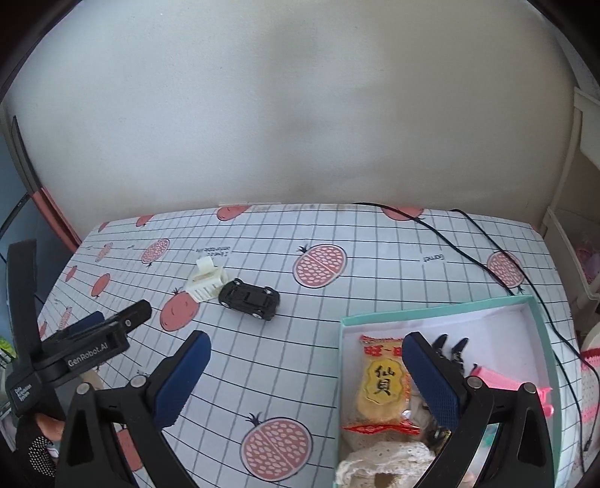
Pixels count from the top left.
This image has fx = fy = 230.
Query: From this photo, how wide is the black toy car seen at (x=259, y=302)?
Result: 3.3cm
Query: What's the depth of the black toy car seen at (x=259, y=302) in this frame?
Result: 23.5cm
